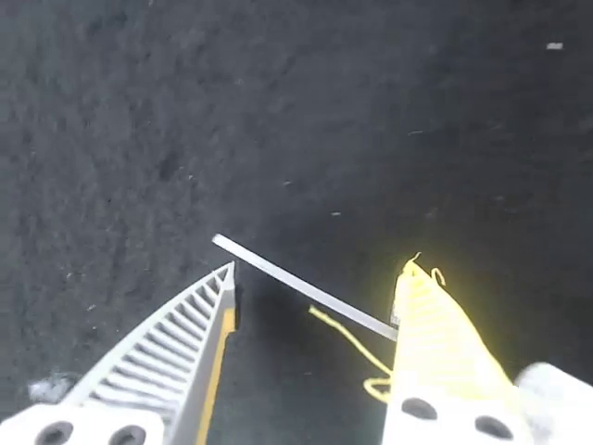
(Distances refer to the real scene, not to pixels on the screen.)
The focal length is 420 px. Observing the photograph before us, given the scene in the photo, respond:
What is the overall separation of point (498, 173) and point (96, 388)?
0.117 meters

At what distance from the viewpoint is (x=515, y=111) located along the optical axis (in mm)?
125

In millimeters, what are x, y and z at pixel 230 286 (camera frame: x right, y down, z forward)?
(-15, 19, 115)

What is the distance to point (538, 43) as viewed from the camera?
0.125 meters

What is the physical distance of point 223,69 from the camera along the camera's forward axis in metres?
0.141

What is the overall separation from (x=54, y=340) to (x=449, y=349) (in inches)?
4.93

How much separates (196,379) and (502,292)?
0.089 meters

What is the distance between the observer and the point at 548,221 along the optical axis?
12.2cm

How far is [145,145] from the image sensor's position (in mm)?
143

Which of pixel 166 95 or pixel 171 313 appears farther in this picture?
pixel 166 95

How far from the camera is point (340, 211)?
131mm

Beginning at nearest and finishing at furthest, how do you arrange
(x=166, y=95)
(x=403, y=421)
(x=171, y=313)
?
(x=403, y=421) < (x=171, y=313) < (x=166, y=95)

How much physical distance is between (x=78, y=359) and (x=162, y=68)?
102mm

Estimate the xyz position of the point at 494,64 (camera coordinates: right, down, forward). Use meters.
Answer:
(0.063, -0.046, 0.127)

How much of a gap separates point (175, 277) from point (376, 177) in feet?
0.237

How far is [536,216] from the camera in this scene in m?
0.122

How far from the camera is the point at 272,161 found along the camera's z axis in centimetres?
13.6

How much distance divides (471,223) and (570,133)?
38 mm

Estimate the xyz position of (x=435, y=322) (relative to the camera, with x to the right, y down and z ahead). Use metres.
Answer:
(0.036, 0.025, 0.101)

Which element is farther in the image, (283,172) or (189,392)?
(283,172)

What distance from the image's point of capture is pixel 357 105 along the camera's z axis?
133 millimetres

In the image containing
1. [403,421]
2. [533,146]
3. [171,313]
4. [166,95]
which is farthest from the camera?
[166,95]
